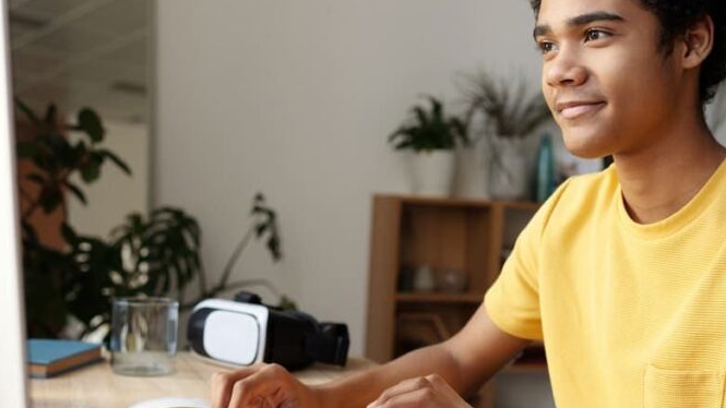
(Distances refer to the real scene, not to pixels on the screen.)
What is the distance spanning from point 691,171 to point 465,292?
300 centimetres

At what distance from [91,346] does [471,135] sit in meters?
2.62

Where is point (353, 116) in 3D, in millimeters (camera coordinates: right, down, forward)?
(-36, -335, 4199)

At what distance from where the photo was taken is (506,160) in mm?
4247

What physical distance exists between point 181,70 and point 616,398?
288 centimetres

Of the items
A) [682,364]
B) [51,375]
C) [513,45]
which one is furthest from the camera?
[513,45]

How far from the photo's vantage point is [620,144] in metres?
1.34

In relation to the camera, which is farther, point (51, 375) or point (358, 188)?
point (358, 188)

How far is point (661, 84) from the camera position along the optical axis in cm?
133

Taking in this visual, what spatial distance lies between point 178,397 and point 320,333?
507 mm

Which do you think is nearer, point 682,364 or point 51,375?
point 682,364

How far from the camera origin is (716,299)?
1197 mm

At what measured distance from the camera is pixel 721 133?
4.69 metres

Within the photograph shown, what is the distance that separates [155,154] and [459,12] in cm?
134

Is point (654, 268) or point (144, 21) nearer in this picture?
point (654, 268)

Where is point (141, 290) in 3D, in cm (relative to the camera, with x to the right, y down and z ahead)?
(-72, 28, 361)

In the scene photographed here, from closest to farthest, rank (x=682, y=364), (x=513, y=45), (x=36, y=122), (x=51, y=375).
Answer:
(x=682, y=364), (x=51, y=375), (x=36, y=122), (x=513, y=45)

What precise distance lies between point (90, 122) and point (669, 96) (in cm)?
259

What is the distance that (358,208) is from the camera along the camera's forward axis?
4212 mm

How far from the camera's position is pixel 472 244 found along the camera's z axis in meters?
4.38

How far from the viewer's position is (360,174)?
421cm

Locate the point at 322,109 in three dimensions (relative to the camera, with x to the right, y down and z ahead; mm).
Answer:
(-151, -356, 4161)

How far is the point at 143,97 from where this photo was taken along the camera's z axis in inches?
151
